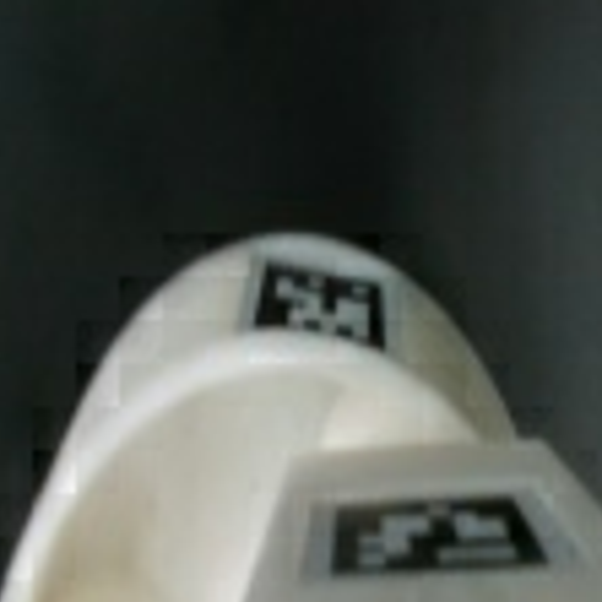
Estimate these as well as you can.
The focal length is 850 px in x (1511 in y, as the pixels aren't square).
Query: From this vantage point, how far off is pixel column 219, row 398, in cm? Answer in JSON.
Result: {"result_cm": 15.3}
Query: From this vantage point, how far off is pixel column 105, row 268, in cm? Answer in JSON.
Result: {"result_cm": 15.8}
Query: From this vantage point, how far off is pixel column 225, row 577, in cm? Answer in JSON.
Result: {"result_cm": 16.0}
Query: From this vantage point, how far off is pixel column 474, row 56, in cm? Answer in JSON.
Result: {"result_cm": 14.8}
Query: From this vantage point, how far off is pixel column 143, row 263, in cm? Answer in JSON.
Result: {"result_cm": 15.8}
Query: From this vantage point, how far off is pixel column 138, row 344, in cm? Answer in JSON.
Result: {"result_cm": 15.6}
